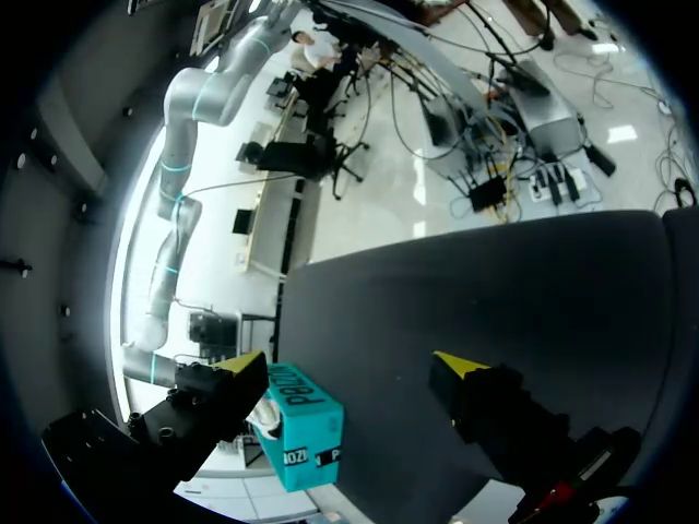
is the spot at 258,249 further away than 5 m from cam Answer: no
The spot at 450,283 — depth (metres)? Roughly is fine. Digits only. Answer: 0.3
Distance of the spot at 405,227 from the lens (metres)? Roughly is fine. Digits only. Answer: 1.5
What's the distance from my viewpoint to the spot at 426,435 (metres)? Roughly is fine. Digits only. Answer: 0.3
